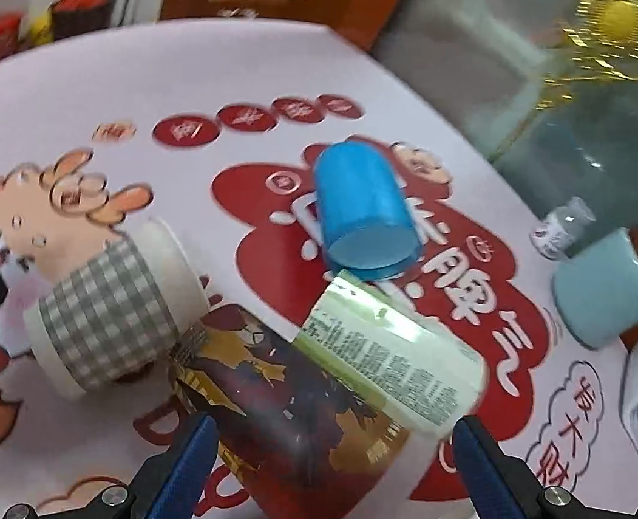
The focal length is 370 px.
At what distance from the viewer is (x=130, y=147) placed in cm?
29.0

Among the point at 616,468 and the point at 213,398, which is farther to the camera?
the point at 616,468

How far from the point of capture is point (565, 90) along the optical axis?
0.425 metres

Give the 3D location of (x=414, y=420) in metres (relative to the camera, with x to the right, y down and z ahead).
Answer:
(0.049, 0.081, 0.174)

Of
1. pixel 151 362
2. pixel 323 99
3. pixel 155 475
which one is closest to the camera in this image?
pixel 155 475

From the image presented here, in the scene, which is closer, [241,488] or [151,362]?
[241,488]

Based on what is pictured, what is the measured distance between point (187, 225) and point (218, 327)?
12.5 centimetres

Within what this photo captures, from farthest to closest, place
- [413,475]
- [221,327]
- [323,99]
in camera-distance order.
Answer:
1. [323,99]
2. [221,327]
3. [413,475]

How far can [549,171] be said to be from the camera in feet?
1.629

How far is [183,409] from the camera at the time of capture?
18.5 cm

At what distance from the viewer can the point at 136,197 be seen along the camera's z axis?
26.1cm

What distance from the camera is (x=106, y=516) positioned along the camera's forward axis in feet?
0.194

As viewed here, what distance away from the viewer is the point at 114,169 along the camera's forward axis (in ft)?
0.885

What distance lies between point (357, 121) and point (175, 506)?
17.20 inches

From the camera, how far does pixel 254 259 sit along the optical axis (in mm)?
263

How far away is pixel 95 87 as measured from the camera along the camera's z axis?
0.330 m

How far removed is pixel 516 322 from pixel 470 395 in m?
0.189

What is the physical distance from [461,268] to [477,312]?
48 millimetres

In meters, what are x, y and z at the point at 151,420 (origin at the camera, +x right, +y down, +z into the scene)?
(-0.093, 0.084, 0.175)

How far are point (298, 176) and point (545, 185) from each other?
41.6cm

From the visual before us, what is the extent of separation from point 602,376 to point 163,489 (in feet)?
1.546

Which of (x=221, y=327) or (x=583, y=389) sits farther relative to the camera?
(x=583, y=389)

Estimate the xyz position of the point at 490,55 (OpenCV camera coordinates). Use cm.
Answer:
(26.5, -34.2, 49.2)
